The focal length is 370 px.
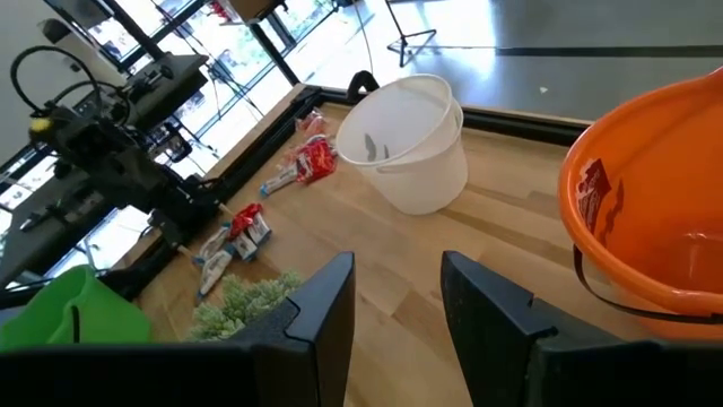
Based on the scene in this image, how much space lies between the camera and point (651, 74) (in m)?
1.54

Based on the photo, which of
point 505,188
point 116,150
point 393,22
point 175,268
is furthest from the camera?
point 393,22

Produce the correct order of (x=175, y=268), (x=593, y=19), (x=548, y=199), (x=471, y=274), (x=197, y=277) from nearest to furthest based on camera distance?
(x=471, y=274), (x=548, y=199), (x=197, y=277), (x=175, y=268), (x=593, y=19)

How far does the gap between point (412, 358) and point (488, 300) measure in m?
0.31

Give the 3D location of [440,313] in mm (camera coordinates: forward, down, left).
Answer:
(371, 112, -72)

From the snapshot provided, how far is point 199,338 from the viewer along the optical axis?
0.31 m

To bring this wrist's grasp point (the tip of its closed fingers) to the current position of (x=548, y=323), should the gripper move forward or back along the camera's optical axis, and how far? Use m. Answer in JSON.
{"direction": "back", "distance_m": 0.045}

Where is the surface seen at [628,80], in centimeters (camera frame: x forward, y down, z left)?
(157.9, -53.5, -113.0)

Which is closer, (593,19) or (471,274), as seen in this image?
(471,274)

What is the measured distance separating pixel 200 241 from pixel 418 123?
0.47 metres

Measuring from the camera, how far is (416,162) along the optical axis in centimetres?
37.7

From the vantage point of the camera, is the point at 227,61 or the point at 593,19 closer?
the point at 593,19

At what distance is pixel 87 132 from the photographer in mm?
479

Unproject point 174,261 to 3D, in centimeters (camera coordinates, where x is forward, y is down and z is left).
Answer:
(68.7, 11.0, 36.8)

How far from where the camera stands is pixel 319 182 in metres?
0.62

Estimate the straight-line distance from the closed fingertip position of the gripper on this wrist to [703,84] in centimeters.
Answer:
25.6

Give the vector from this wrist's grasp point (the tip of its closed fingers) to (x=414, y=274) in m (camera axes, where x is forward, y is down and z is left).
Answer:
(0.306, 0.061, -0.040)

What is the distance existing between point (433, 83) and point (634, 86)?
61.80 inches

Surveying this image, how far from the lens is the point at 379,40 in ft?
10.34

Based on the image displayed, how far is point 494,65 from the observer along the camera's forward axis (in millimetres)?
2131

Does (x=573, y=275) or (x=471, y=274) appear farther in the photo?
(x=573, y=275)

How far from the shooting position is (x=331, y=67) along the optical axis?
3.27 m

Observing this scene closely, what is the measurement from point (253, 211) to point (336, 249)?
0.669 feet

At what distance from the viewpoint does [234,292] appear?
1.121 ft

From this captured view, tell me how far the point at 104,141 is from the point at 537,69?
1999 mm

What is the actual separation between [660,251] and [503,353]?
0.31 m

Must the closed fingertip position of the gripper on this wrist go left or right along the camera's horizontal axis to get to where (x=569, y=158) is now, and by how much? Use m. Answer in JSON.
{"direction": "right", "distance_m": 0.127}
